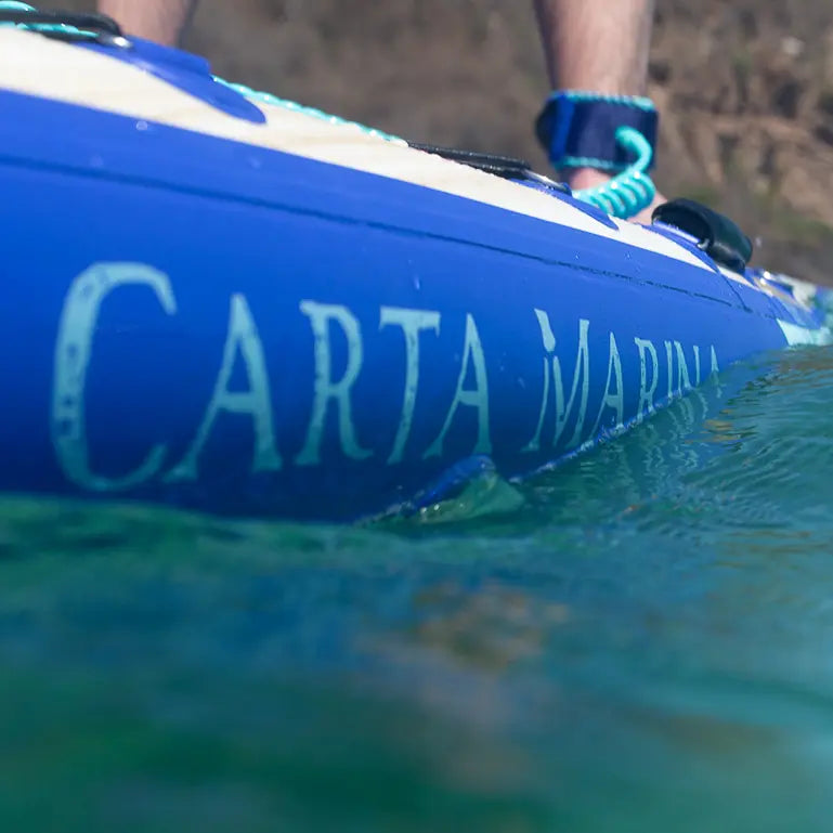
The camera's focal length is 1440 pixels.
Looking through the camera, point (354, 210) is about 75.6 centimetres away.
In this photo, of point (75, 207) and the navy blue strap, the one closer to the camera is point (75, 207).
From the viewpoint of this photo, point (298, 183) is 74.4 centimetres away.
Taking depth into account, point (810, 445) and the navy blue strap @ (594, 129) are 47.0 centimetres apart.
